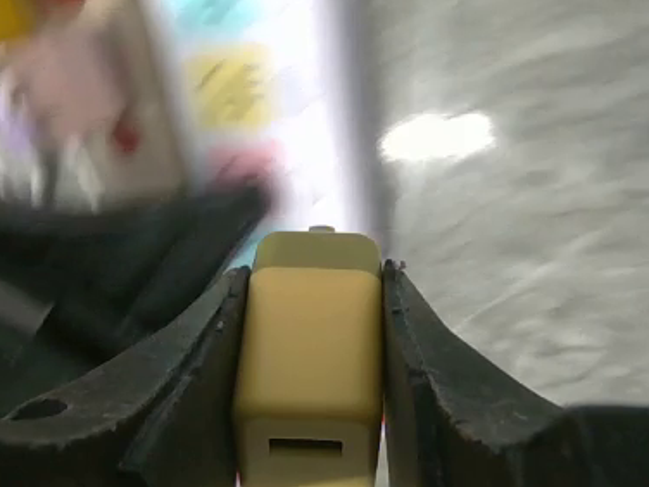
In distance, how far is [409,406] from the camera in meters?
0.089

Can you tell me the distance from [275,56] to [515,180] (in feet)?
0.379

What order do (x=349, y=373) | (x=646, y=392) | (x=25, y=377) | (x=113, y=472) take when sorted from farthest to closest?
(x=646, y=392)
(x=25, y=377)
(x=349, y=373)
(x=113, y=472)

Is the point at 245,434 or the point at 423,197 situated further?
the point at 423,197

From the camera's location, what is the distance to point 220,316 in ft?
0.388

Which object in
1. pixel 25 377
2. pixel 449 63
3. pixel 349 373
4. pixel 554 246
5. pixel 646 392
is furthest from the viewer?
pixel 646 392

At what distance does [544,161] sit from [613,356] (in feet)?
0.342

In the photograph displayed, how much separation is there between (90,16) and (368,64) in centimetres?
12.4

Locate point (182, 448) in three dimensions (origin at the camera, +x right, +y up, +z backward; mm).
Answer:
(-19, -27, -93)

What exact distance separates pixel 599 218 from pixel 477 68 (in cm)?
8.3

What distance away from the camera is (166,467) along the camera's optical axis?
85 mm

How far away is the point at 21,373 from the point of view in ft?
0.829

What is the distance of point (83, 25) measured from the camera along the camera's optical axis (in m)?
0.271

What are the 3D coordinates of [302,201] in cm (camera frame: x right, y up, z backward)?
(-0.9, 1.9, -30.0)

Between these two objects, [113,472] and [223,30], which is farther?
[223,30]

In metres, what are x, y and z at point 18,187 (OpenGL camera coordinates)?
(-0.171, 0.032, -0.381)

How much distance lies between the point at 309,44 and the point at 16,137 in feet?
0.573

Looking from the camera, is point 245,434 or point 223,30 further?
point 223,30

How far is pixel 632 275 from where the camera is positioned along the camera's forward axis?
295 millimetres

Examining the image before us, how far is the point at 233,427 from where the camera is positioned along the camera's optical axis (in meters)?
0.123

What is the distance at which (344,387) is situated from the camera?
118 millimetres

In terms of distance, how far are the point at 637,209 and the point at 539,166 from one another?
44 mm

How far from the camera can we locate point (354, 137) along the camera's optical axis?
0.970ft
